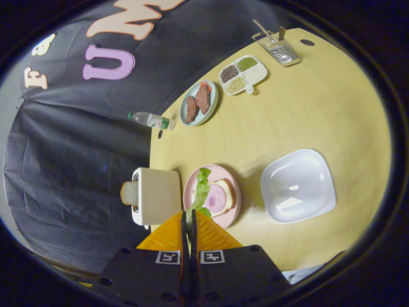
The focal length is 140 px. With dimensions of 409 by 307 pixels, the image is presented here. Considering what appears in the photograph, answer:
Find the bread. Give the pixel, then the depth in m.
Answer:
(228, 196), 0.329 m

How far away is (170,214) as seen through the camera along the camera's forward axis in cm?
42.2

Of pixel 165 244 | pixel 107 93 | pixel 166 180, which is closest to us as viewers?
pixel 165 244

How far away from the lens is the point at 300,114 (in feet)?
0.812

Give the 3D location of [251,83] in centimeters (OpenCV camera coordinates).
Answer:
(13.9, -22.9, 33.8)

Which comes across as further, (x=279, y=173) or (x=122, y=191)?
(x=122, y=191)

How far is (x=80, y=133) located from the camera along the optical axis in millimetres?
682

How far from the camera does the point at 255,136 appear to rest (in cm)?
32.7

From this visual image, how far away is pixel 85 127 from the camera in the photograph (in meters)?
0.704

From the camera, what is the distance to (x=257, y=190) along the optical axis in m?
0.295

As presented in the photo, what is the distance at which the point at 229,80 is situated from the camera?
15.77 inches

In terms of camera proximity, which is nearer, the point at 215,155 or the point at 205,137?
the point at 215,155

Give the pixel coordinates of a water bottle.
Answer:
(151, 120)

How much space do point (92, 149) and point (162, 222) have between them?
77.1 centimetres

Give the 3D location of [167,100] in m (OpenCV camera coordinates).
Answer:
(-0.233, -0.397, 0.813)

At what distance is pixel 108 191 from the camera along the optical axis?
75.1 cm

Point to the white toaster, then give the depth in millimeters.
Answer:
[160,198], 420 millimeters

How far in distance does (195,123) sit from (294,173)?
0.357m

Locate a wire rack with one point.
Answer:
(279, 48)

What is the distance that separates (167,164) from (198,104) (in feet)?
1.106

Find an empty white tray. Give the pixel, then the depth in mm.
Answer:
[298,185], 225 mm

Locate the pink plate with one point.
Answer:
(232, 213)

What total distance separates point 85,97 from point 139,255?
3.419ft
